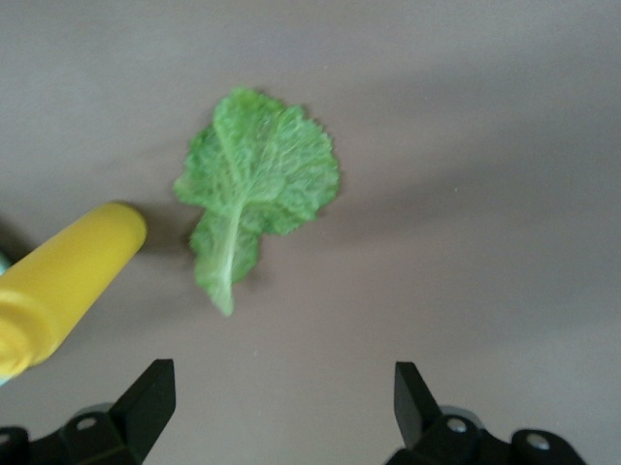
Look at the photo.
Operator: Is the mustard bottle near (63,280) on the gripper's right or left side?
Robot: Left.
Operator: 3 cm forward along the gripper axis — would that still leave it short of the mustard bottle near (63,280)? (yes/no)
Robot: Yes.
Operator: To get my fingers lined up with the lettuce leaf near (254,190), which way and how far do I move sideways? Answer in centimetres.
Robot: Left by 3.2 cm.
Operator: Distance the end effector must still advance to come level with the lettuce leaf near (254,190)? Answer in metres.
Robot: About 0.132 m.
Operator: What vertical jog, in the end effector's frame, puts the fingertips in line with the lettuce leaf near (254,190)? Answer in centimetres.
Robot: Up by 7.8 cm.
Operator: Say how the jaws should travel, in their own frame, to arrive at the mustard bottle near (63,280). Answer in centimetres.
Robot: Left by 13.0 cm / up by 2.8 cm / forward by 5.1 cm.
